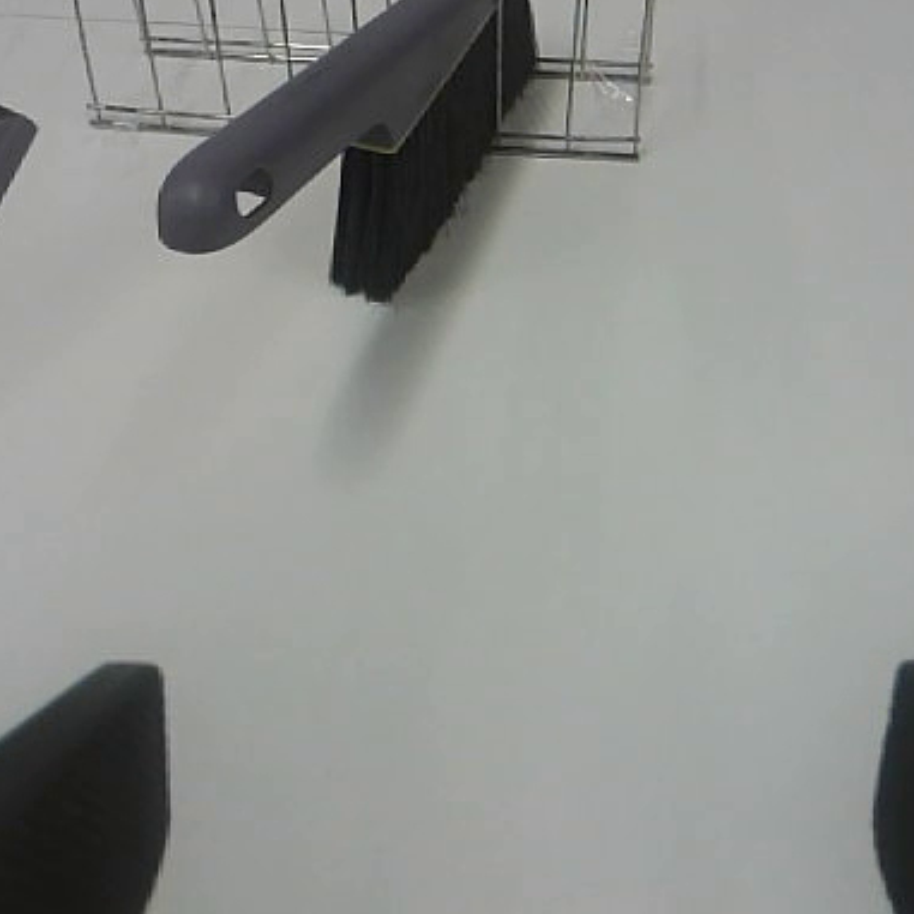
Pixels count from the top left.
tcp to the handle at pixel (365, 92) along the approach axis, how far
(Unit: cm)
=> For the fingertips to be even with the handle at pixel (365, 92), the arm must advance 34.3 cm.
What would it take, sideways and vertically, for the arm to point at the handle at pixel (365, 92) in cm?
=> Pointing the fingers straight at the handle at pixel (365, 92) calls for a shift of 4.9 cm to the left and 3.3 cm up.
